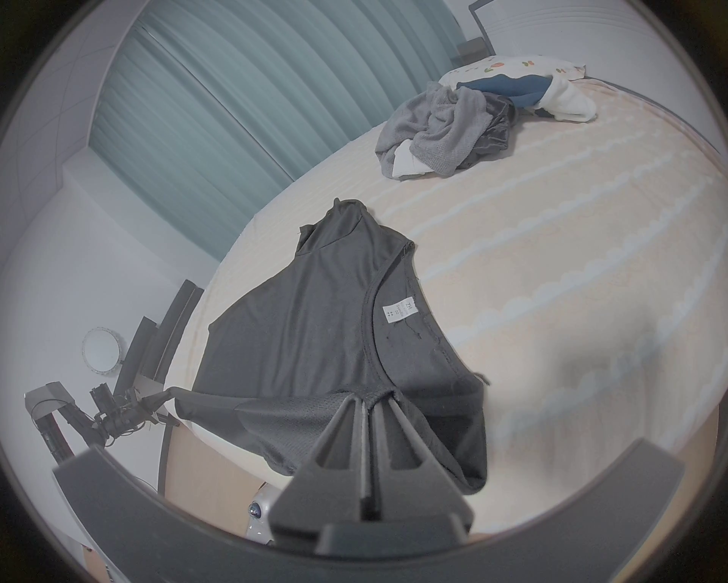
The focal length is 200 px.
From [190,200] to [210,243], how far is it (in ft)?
2.041

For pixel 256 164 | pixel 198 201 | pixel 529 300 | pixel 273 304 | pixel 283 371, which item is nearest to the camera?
pixel 529 300

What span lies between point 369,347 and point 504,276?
143mm

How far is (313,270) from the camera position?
33.0cm

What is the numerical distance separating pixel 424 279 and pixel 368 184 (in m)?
0.334

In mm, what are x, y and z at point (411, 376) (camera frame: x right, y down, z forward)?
(39, 69, 152)

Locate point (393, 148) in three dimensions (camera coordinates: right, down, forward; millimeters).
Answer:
(62, -300, 356)

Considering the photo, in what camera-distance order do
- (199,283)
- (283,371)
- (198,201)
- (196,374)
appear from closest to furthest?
(283,371), (196,374), (198,201), (199,283)

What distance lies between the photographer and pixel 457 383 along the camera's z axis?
0.414 ft

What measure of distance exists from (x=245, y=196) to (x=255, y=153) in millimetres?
448

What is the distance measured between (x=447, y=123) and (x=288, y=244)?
44.4 centimetres

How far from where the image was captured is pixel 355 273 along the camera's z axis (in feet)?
0.862

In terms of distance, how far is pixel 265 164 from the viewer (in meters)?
1.364

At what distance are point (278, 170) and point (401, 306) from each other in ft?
5.798

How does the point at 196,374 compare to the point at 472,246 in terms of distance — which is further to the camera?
the point at 196,374

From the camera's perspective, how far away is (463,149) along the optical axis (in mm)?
241

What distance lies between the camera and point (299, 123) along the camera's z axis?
113.3cm

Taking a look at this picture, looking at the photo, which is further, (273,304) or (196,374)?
(196,374)

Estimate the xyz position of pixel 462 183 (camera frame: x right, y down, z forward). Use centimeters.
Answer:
(14.8, -16.2, 25.2)

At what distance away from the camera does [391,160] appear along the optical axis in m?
0.362

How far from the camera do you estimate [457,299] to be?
0.555 ft

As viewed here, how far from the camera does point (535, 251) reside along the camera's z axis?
0.146 m

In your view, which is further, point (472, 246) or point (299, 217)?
point (299, 217)
